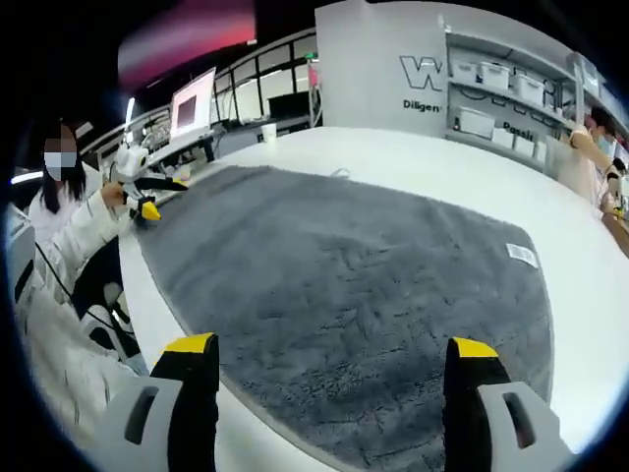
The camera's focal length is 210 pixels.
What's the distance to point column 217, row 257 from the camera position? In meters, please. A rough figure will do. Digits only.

0.25

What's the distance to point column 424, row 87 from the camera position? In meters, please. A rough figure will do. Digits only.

1.79

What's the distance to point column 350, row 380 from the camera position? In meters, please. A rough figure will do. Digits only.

0.13

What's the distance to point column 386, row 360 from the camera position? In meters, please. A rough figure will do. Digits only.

0.14

